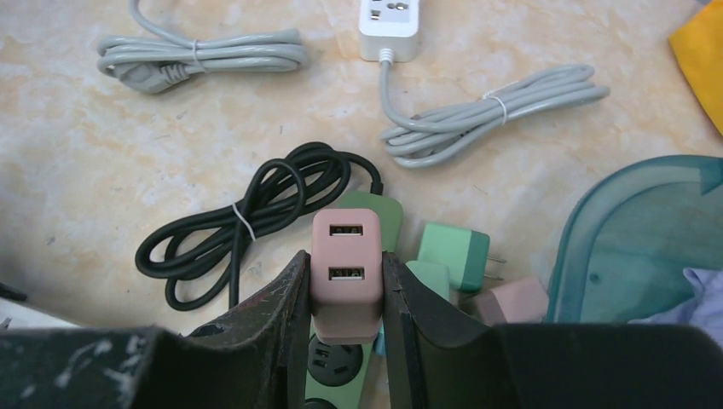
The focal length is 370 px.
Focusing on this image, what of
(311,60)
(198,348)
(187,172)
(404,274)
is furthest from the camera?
(311,60)

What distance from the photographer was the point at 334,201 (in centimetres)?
28.8

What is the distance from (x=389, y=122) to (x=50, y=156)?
29.4cm

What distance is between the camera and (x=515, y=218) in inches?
11.12

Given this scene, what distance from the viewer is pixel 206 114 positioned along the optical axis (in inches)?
12.58

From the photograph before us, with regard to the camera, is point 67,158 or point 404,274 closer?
point 404,274

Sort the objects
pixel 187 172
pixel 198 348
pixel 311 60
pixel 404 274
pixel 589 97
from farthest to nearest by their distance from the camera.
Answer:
pixel 311 60 → pixel 187 172 → pixel 589 97 → pixel 404 274 → pixel 198 348

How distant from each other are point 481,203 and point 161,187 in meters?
0.259

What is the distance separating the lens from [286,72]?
12.89 inches

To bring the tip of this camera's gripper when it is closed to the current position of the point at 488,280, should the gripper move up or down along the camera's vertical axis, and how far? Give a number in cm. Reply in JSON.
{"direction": "down", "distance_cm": 3.3}

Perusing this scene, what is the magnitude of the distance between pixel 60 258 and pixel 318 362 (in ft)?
0.746

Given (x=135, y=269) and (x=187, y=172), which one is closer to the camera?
(x=135, y=269)

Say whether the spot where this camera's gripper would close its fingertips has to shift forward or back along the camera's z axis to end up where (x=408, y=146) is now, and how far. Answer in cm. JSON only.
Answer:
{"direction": "forward", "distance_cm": 11.9}

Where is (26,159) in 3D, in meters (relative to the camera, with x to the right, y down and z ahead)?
(-0.291, -0.041, 0.316)

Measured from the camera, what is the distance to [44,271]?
28.8 cm

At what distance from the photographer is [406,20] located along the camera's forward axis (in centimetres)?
29.9

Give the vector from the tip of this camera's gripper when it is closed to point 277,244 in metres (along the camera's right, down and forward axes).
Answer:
(-0.061, 0.009, 0.136)

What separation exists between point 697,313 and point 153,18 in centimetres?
48.9

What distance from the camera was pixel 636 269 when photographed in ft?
0.877

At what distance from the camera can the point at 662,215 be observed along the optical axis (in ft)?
0.840

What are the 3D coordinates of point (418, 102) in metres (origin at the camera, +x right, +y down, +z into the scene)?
(0.048, -0.089, 0.313)

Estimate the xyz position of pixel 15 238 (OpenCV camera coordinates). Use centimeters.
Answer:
(-28.2, 2.5, 29.7)

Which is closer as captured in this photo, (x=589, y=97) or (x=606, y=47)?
(x=589, y=97)

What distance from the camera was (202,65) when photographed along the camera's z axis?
30.1 cm

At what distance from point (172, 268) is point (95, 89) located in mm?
197

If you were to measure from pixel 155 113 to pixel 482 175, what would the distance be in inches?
11.21

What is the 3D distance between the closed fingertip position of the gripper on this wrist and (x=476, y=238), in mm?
131
